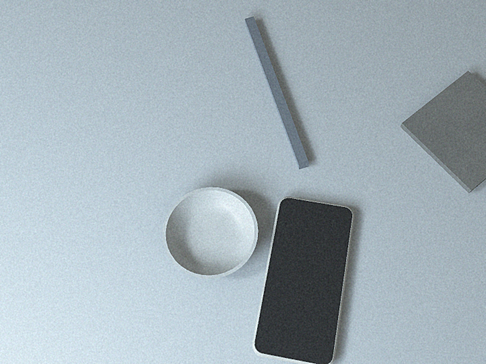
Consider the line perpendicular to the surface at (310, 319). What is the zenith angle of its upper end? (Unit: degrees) 0
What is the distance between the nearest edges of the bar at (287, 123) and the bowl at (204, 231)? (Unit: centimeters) 6.2
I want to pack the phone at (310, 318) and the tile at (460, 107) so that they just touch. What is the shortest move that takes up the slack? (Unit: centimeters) 9.2
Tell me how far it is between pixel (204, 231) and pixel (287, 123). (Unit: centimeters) 12.8
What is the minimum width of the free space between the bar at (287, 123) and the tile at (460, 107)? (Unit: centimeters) 9.4
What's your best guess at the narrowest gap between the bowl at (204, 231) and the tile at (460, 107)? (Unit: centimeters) 16.4
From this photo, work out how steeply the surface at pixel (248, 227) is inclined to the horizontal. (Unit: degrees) 47
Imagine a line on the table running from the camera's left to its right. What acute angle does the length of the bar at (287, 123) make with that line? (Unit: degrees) 73
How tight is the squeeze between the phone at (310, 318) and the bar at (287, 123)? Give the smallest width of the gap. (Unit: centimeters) 3.0
